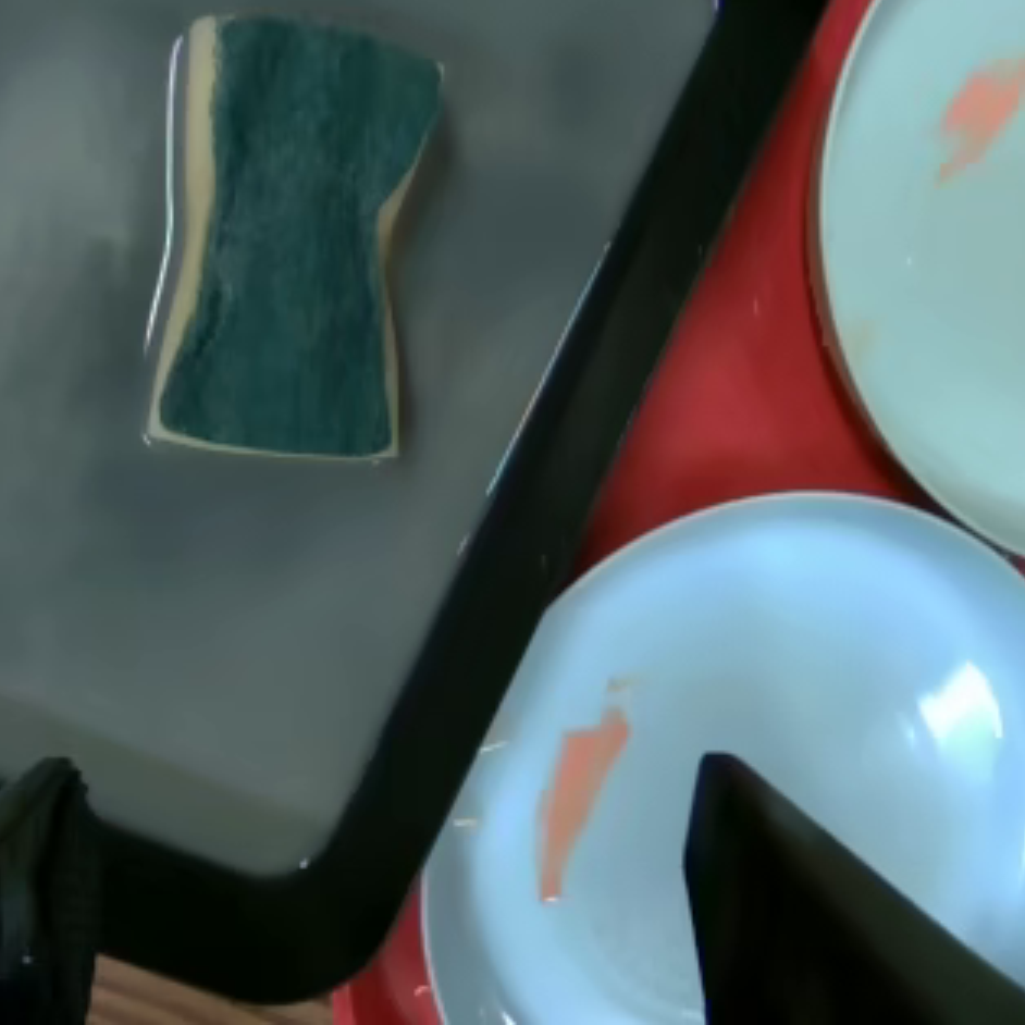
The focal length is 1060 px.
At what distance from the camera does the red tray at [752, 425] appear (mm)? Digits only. 270
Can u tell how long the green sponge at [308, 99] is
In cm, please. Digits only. 8.7
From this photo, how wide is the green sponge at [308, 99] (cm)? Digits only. 4.4
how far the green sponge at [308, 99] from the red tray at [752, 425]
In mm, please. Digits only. 138
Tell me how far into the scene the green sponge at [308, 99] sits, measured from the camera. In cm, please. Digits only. 21.5
